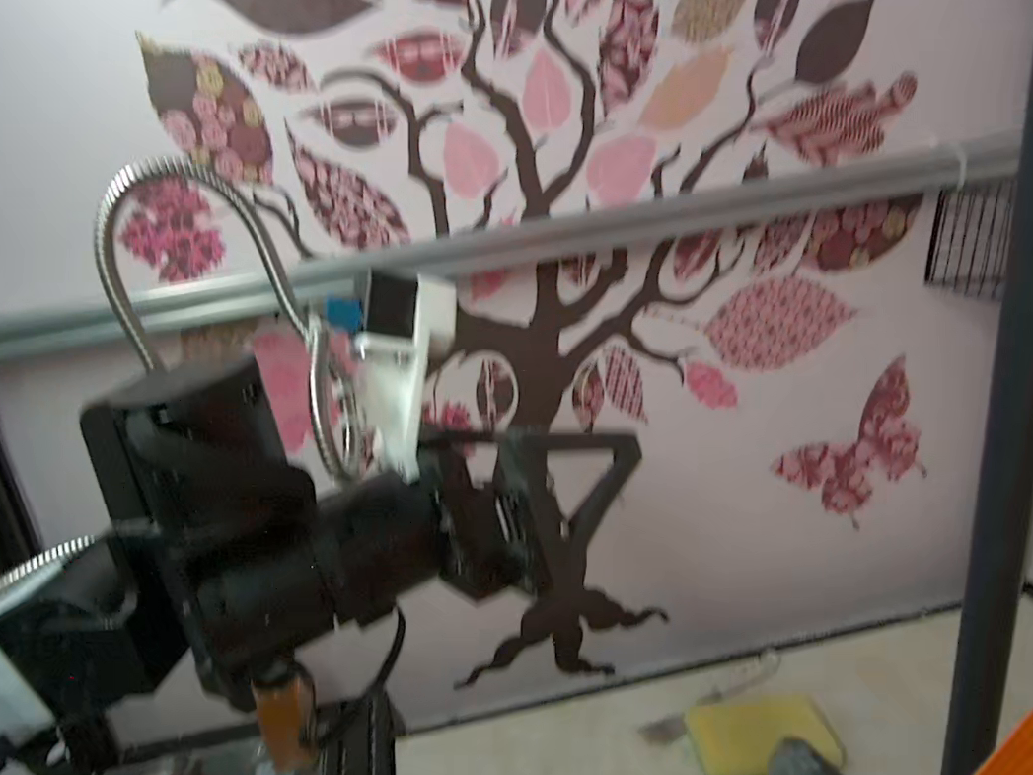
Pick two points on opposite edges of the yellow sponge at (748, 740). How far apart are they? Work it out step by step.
Actual span ≈ 12.2 cm
Opposite edges: (696, 751), (828, 724)
Span in the image = √((828 - 696)² + (751 - 724)²) = 135 px
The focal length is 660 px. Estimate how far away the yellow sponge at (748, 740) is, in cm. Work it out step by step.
Distance from the camera = focal length · actual span / span in the image = 660 · 12.2 / 135 = 59.6 cm
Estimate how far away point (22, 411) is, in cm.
58.6
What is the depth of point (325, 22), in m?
0.523
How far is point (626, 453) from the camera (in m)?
0.320
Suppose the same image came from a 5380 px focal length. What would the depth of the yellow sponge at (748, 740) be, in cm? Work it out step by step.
Distance from the camera = focal length · actual span / span in the image = 5380 · 12.2 / 135 = 486.2 cm
